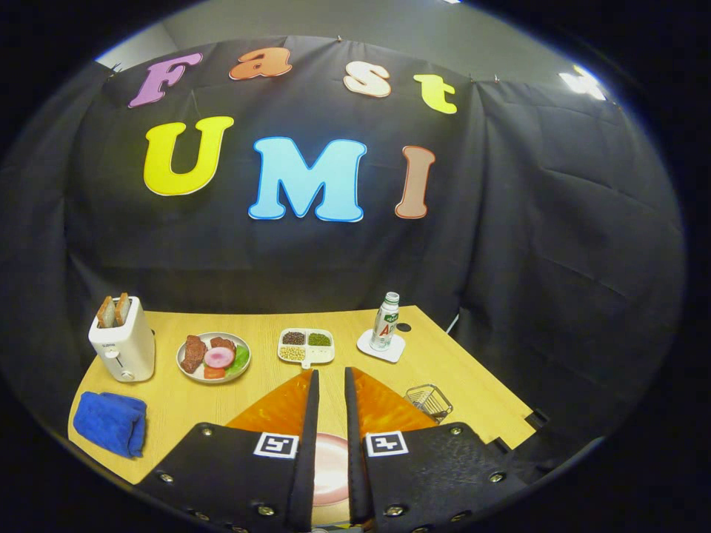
Question: what depth is the spot at column 471, row 203 at
Measure in mm. Leave out the unit.
Answer: 916

Question: Tell me the distance from the viewpoint to the spot at column 489, row 223. Measure in mm. Leave out the unit.
Answer: 918

Question: Based on this photo, what's the distance between the wooden table near column 269, row 322 and the bottle near column 385, row 321 in mm? Leave out the unit.
Answer: 382

Question: Is the spot at column 458, row 317 at a shallower depth than the bottle near column 385, row 321?
Answer: no

